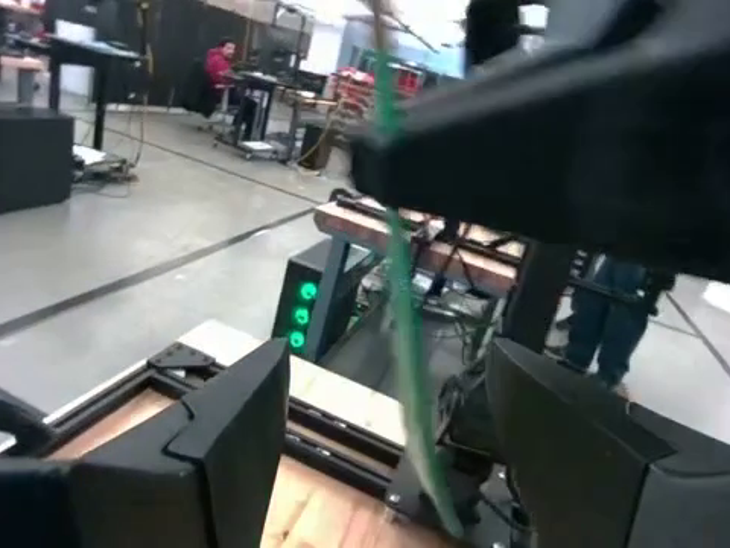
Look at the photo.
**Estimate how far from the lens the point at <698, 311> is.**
Close to 375.2 centimeters.

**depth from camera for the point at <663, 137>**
About 8.2 centimeters.

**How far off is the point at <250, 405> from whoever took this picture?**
Maybe 7.3 centimeters.

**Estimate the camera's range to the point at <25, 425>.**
I'd estimate 43.8 centimeters.

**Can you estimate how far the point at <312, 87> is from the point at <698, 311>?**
roughly 384.9 centimeters

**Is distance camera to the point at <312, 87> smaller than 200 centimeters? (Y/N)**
N.

